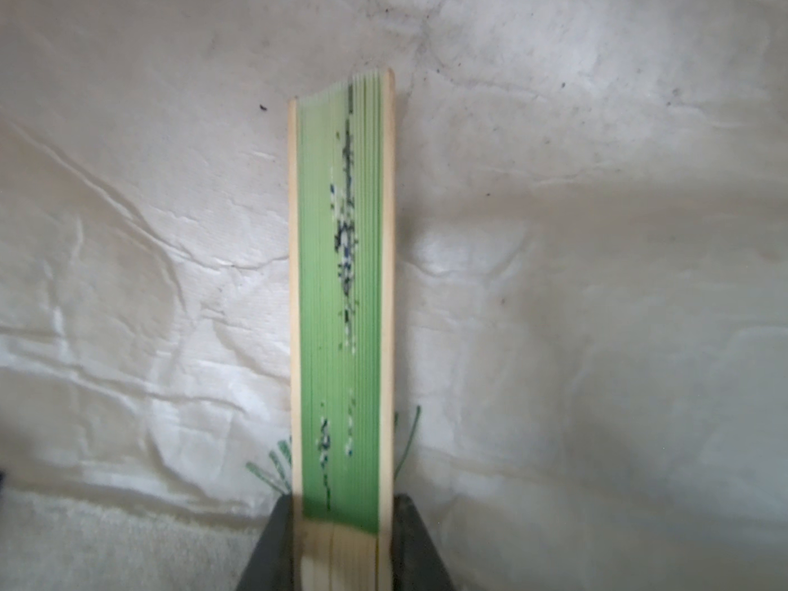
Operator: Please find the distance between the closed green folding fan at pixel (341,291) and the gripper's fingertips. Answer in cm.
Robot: roughly 5.3 centimeters
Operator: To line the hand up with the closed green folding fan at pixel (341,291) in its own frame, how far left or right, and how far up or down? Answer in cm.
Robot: left by 0.5 centimeters, then up by 4.9 centimeters
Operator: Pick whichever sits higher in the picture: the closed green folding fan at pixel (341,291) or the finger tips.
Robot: the closed green folding fan at pixel (341,291)
